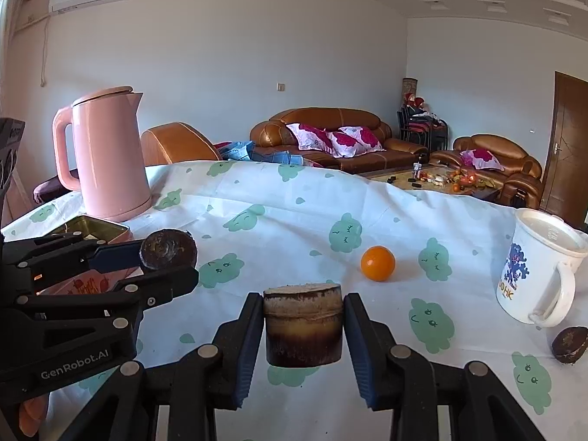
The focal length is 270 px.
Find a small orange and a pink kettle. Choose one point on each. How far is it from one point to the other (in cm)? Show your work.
Small orange: at (376, 260), depth ~ 26.1 cm
Pink kettle: at (113, 186), depth ~ 36.3 cm
Gap across the image ~ 40.5 cm
Depth gap = 36.3 - 26.1 = 10.2 cm
Distance = sqrt(gap across the image**2 + depth gap**2) = sqrt(40.5**2 + 10.2**2) = 41.8 cm
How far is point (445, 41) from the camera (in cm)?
303.5
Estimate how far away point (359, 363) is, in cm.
8.2
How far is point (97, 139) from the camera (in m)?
0.32
